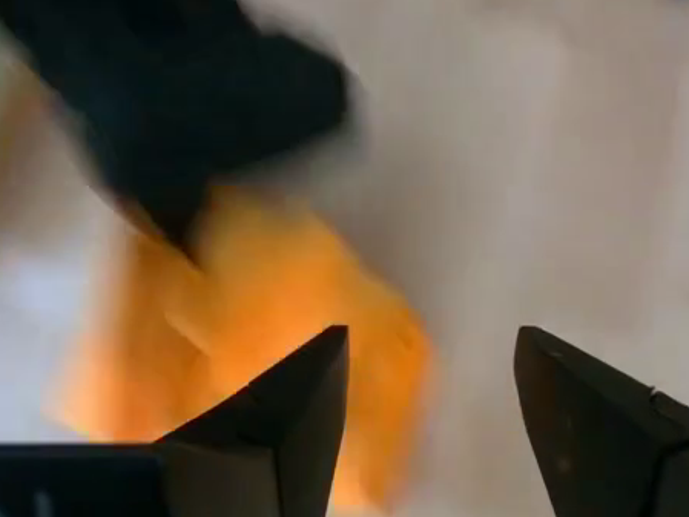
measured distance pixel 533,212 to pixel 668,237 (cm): 4.7
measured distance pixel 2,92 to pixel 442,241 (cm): 27.8
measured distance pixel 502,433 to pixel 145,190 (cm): 13.4
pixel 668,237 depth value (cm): 16.4
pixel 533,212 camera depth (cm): 18.6
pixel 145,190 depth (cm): 11.4
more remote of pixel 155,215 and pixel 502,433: pixel 155,215
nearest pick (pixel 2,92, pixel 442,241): pixel 442,241
